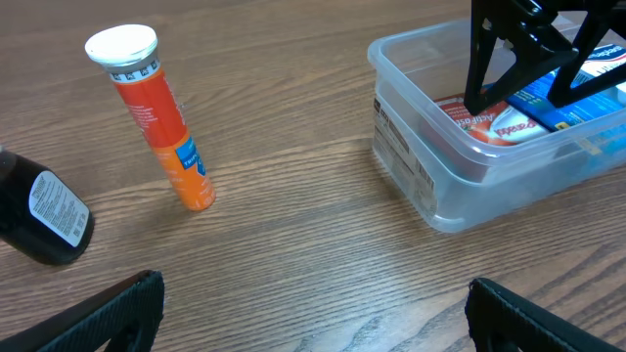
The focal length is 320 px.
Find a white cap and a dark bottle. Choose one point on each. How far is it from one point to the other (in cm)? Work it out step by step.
White cap: at (118, 47), depth ≈ 15.7 cm
Dark bottle: at (46, 219), depth ≈ 20.4 cm
Offset across the image ≈ 12.0 cm
Depth offset = 20.4 - 15.7 = 4.7 cm
Straight-line distance = √(offset across the image² + depth offset²) = √(12.0² + 4.7²) = 12.9 cm
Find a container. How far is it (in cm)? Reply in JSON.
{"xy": [437, 161], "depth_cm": 19.8}
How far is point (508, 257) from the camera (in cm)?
22.7
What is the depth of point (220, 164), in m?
0.292
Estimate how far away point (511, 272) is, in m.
0.220
